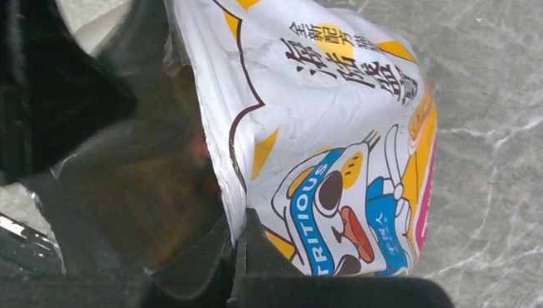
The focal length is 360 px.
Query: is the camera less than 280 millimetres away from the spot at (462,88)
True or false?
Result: false
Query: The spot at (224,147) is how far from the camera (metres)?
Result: 0.129
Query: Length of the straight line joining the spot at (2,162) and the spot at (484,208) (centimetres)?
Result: 45.0
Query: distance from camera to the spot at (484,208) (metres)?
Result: 0.415
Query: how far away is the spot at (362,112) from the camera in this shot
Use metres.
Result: 0.196
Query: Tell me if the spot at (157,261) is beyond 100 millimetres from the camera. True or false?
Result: true
